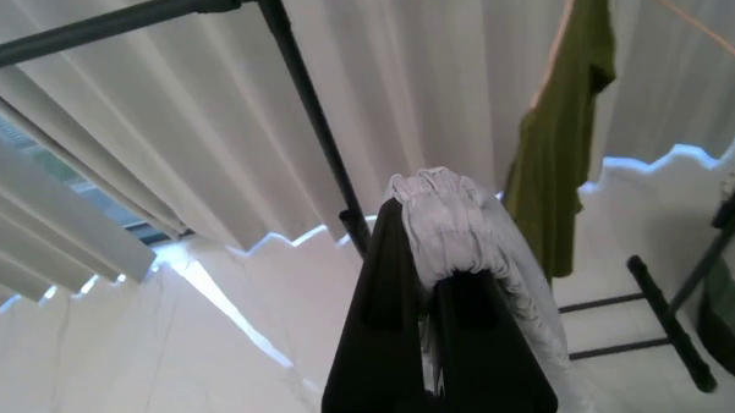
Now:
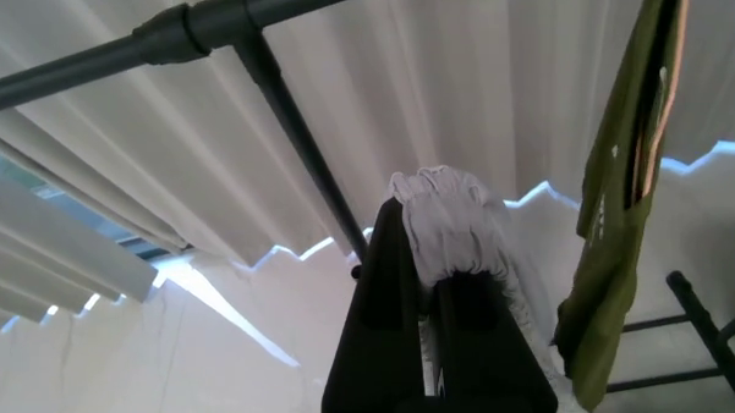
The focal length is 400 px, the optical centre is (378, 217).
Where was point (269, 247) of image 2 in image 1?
[264, 233]
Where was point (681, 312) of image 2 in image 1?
[638, 291]
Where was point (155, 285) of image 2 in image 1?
[153, 268]
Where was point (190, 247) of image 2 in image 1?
[189, 233]
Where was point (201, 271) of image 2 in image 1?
[196, 257]
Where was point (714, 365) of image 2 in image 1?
[664, 336]
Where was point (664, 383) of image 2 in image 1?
[621, 352]
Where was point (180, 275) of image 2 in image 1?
[176, 260]
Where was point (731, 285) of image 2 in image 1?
[683, 268]
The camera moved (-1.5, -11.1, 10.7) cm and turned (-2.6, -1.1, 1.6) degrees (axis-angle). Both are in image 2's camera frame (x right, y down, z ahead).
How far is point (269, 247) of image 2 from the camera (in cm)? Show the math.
Same point in image 1: (264, 233)
Lens distortion: small
Without the rotation = (264, 233) rotated by (2.6, 1.1, -1.6) degrees = (273, 218)
Parallax in y = 218 - 247 = -29 px
Pixels from centre = 218 - 217 = 1 px
Depth = (focal length * move down - pixels from centre * move ahead) / parallax = (400 * (-11.1) - 1 * 10.7) / (-29) = (-4440 - 10.7) / (-29) = -4450.7 / (-29) = 153.5 cm
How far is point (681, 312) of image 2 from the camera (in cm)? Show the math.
Same point in image 1: (638, 291)
Lens distortion: small
Without the rotation = (638, 291) rotated by (2.6, 1.1, -1.6) degrees = (649, 266)
Parallax in y = 266 - 312 = -46 px
Pixels from centre = 266 - 217 = 49 px
Depth = (focal length * move down - pixels from centre * move ahead) / parallax = (400 * (-11.1) - 49 * 10.7) / (-46) = (-4440 - 524.3) / (-46) = -4964.3 / (-46) = 107.9 cm
